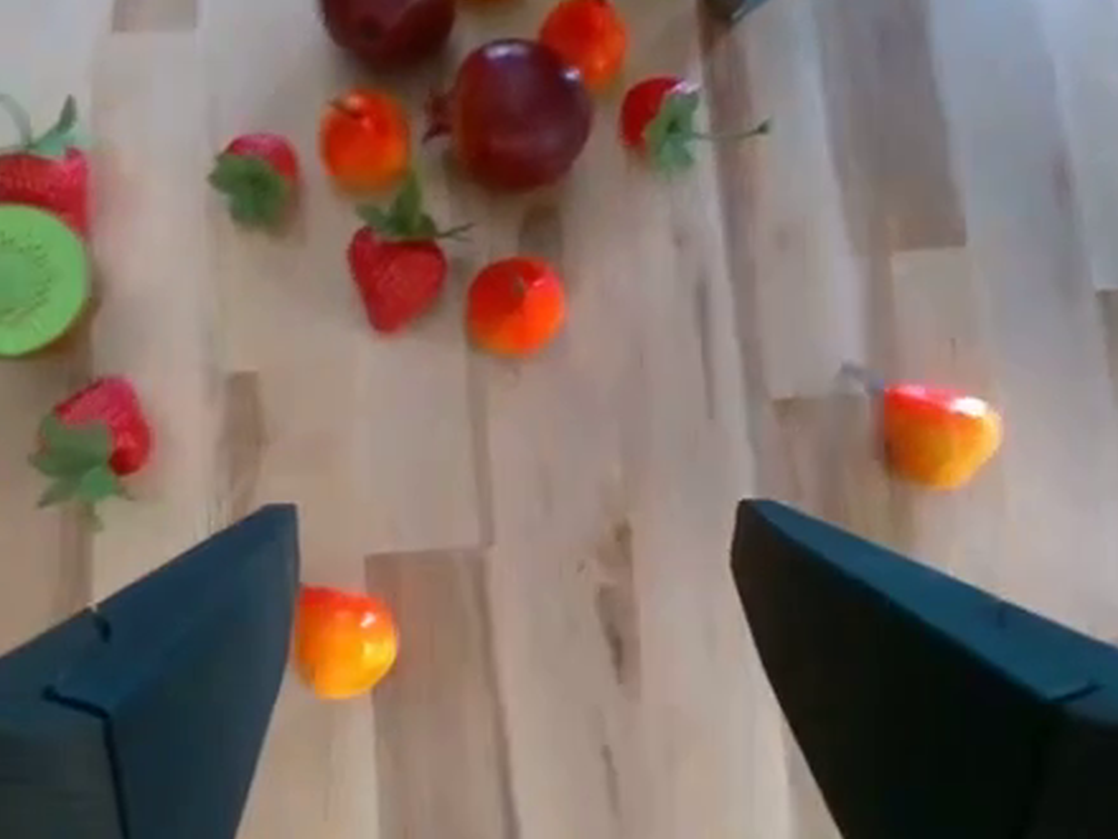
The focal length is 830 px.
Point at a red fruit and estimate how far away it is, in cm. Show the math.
Pixel: (514, 110)
Endpoints: (468, 174), (560, 59)
Size in pixels = sqrt((560 - 468)^2 + (174 - 59)^2) = 147 px
Real size ≈ 4.5 cm
Depth = focal length * real size / size in pixels = 830 * 4.5 / 147 = 25.4 cm
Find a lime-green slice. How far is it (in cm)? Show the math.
Pixel: (6, 270)
Endpoints: (5, 204), (5, 354)
Size in pixels = 354 - 204 = 150 px
Real size ≈ 4.6 cm
Depth = focal length * real size / size in pixels = 830 * 4.6 / 150 = 25.5 cm
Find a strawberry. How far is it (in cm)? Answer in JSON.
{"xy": [39, 169], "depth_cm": 25.8}
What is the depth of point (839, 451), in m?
0.280
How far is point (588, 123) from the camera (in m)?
0.267
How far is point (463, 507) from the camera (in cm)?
27.1
